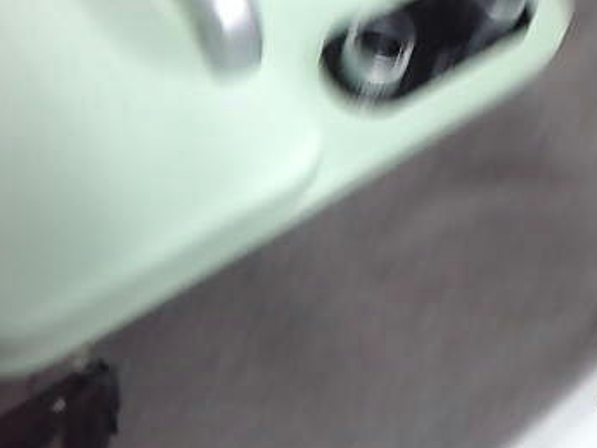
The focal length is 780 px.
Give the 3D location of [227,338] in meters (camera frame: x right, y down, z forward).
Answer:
(-0.034, 0.055, 0.387)

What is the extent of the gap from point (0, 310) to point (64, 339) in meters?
0.030

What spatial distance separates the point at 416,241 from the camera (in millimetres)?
423

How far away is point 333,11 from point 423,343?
177 mm

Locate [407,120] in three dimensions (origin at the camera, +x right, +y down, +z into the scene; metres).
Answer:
(0.054, -0.051, 0.382)

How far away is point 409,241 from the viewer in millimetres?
422

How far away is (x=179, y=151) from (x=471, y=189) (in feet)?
0.624

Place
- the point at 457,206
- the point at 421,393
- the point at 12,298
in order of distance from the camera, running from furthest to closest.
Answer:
the point at 457,206 > the point at 421,393 > the point at 12,298

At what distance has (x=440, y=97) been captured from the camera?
38.9cm

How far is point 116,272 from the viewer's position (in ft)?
0.985

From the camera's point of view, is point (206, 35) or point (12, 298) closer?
point (12, 298)

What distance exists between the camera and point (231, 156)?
1.053 feet

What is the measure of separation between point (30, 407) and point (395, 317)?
0.310m

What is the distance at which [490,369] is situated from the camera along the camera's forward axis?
1.326 ft

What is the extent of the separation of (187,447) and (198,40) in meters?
0.182

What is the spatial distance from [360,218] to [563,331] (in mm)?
126

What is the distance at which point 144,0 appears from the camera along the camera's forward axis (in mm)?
341

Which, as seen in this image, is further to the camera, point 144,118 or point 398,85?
point 398,85

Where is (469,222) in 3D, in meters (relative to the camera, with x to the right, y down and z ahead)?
(0.096, -0.001, 0.433)

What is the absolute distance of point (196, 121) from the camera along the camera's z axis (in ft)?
1.063

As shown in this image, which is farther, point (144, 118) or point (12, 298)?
point (144, 118)

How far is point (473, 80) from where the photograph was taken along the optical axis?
15.65 inches

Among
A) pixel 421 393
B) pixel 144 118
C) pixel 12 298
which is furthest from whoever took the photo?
pixel 421 393
